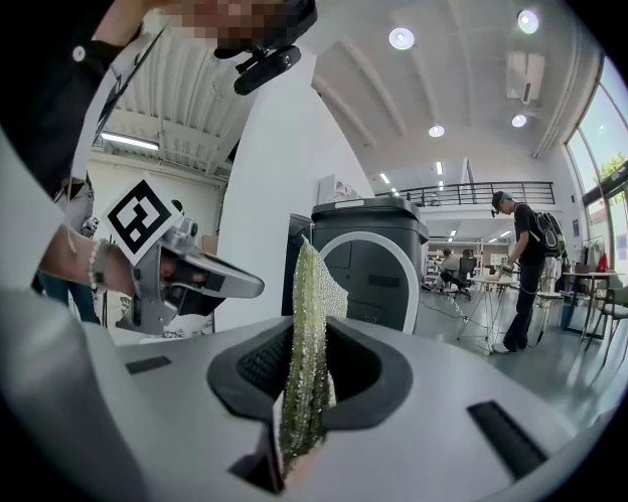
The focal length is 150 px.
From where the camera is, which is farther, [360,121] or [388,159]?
[388,159]

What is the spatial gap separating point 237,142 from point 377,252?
263.4 cm

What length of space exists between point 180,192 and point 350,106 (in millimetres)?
4762

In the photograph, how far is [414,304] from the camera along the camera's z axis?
0.641 feet

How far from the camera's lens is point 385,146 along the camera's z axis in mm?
4045

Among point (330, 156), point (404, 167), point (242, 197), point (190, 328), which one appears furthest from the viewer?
point (404, 167)

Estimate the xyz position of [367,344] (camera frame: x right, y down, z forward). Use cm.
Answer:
(2.7, 4.8, 6.8)

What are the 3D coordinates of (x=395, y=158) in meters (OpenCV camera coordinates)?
(2.754, -3.122, 4.236)

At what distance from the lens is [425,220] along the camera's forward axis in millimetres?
4610

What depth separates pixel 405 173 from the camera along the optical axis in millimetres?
4357

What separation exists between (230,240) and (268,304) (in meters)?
0.291

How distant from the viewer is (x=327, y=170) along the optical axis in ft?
6.944

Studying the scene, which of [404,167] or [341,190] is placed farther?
[404,167]

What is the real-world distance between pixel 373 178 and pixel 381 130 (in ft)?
5.472

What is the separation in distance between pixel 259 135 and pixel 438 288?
498.8 cm

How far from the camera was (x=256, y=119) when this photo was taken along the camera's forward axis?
48.1 centimetres

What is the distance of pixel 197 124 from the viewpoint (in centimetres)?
164.9

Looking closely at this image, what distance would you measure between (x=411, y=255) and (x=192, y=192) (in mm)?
4288

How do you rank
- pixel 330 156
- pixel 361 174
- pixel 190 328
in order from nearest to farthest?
1. pixel 190 328
2. pixel 330 156
3. pixel 361 174

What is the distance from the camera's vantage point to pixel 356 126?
3.376 meters

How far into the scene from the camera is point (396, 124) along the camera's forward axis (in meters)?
3.154

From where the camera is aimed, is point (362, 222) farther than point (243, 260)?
Yes

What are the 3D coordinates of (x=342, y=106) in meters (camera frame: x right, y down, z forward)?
(0.715, -3.628, 2.829)
